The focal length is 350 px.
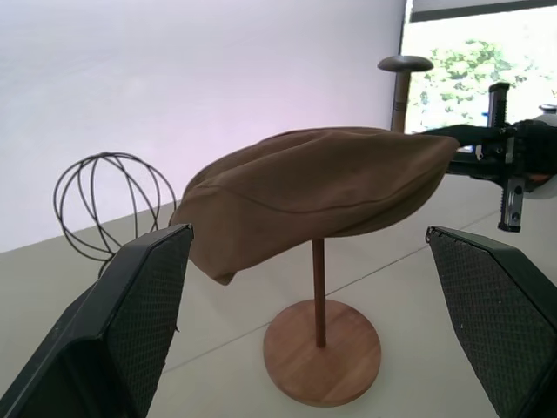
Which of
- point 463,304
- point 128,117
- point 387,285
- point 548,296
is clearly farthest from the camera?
point 128,117

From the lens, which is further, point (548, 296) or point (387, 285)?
point (387, 285)

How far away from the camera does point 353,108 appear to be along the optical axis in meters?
0.94

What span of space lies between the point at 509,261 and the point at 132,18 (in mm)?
720

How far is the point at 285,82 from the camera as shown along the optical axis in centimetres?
81.6

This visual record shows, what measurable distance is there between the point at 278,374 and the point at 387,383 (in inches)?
4.70

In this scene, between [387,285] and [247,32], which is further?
[247,32]

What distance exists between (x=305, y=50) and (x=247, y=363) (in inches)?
27.02

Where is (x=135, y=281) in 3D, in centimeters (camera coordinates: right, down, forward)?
(-2.8, 1.4, 6.7)

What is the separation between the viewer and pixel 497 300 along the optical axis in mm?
73

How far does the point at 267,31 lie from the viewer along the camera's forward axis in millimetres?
736

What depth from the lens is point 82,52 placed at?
604mm

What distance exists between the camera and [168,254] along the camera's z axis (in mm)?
84

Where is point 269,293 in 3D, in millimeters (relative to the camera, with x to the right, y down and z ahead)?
(-11, 119, 486)

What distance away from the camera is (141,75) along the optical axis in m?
0.67

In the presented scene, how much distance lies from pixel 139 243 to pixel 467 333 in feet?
0.27

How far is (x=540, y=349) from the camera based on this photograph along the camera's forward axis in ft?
0.20
